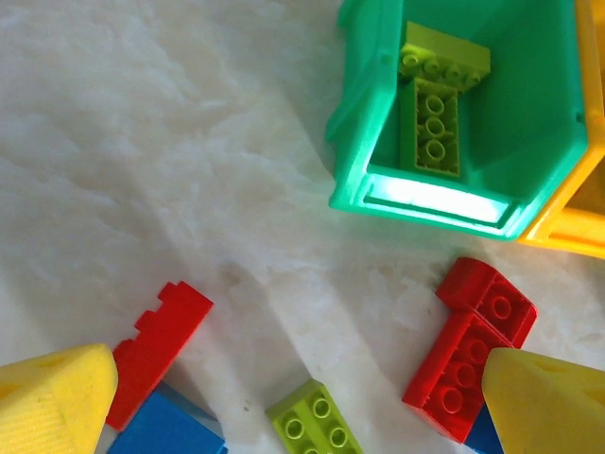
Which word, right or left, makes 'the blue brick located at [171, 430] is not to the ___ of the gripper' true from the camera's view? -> Right
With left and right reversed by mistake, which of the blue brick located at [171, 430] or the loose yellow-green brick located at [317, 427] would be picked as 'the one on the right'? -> The blue brick
